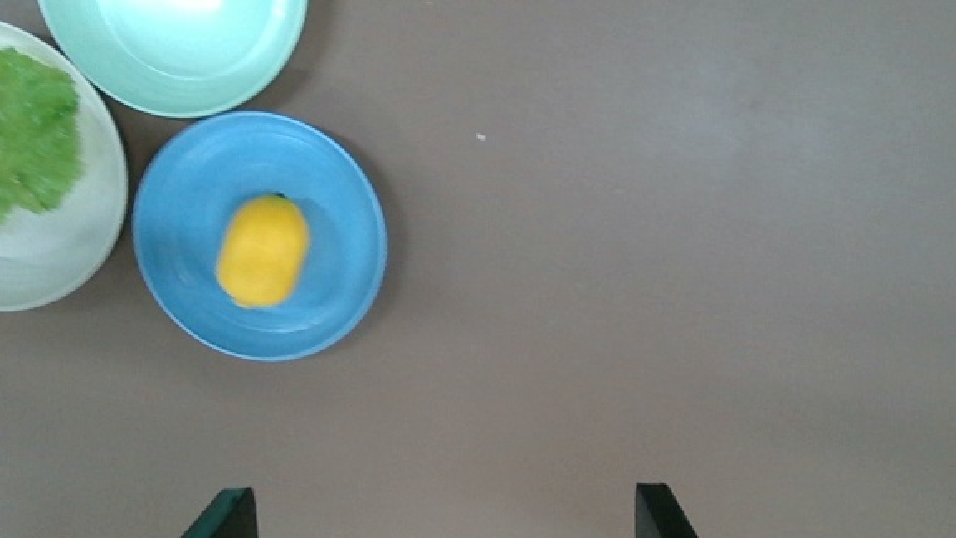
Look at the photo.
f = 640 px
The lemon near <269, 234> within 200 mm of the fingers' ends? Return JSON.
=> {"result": false}
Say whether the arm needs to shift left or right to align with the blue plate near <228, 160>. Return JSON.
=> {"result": "left"}
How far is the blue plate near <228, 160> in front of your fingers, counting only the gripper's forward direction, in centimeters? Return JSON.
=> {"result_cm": 35.1}
